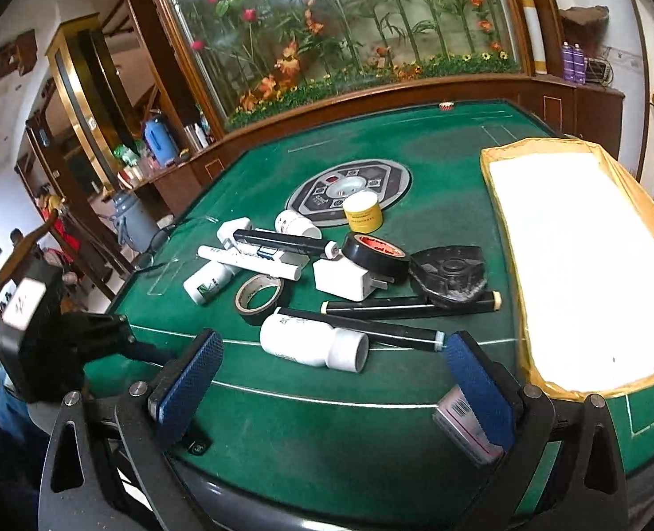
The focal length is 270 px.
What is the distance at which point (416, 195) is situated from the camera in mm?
339

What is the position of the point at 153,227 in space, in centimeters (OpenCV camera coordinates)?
(-81.9, -17.6, 109.6)

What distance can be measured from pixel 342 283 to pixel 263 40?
151.6cm

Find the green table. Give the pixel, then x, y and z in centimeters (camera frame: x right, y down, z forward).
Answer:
(382, 421), at (3.6, 10.5, 15.9)

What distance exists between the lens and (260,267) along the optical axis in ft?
0.92

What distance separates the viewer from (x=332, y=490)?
0.13m

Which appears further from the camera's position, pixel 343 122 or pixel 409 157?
pixel 343 122

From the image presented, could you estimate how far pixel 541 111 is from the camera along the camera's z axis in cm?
91.4

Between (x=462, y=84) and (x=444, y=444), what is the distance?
1.42 metres

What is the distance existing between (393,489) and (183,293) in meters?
0.34

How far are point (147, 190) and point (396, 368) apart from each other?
2.15 m

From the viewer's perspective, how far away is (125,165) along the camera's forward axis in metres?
1.62

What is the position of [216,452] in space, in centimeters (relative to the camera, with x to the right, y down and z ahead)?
(-9.0, 15.1, 16.9)

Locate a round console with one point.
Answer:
(351, 186)

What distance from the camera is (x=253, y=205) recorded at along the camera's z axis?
1.560 ft

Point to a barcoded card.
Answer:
(464,417)

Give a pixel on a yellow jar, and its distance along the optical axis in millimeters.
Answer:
(362, 211), 294 millimeters

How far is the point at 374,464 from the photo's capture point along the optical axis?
138 millimetres

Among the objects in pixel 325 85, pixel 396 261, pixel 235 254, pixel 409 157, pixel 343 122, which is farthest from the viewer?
pixel 325 85

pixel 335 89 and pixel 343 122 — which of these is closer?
pixel 343 122

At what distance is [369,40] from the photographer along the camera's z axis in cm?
102.4

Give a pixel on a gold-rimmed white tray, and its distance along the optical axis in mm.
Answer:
(493, 182), 244 mm

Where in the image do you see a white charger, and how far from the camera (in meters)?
[346, 277], 0.227 meters
